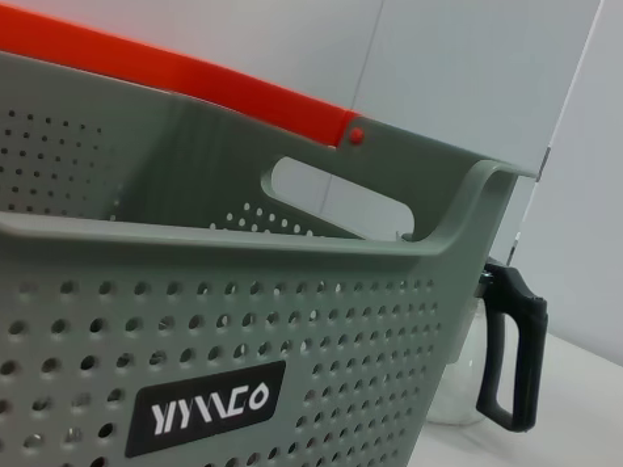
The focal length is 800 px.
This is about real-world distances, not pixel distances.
Pixel (373, 123) and pixel (394, 304) sit about 6.2 inches from each other.
The distance separating pixel (329, 276) and pixel (569, 343) is roughly 29.0 inches.
Between pixel (105, 234) and pixel (569, 343), the one closer to the camera is pixel (105, 234).
The segment joining pixel (280, 242) and pixel (312, 462) has a length of 4.2 inches.
Subtracting the depth of pixel (394, 304) from that of pixel (373, 123) gives 5.2 inches.
In camera coordinates, pixel (312, 462) has a depth of 11.7 inches.
Measured from the camera, pixel (280, 242) is 9.1 inches away.
